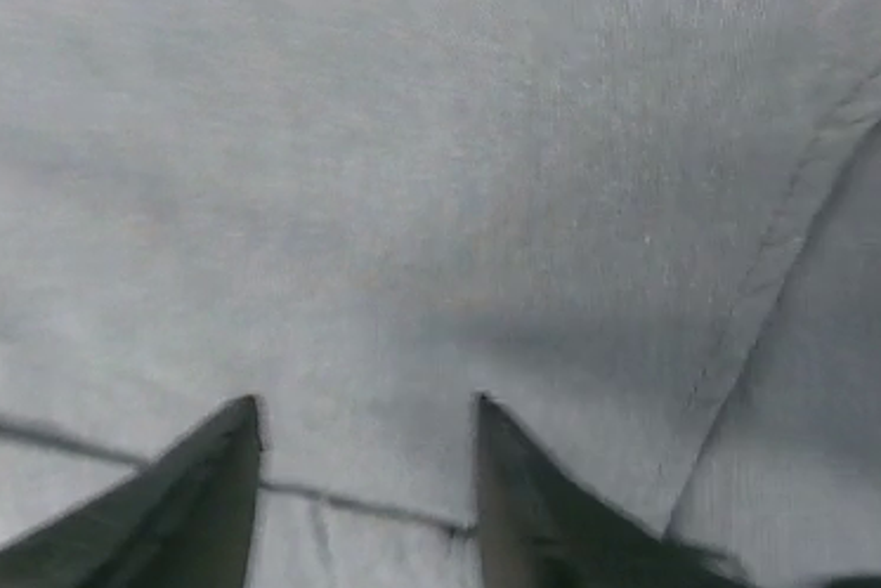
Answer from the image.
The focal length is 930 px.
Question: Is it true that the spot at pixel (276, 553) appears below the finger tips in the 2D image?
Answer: Yes

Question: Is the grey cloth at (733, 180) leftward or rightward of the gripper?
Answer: Right

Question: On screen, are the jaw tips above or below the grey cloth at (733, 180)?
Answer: Below

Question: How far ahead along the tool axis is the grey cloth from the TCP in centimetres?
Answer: 2.5 cm

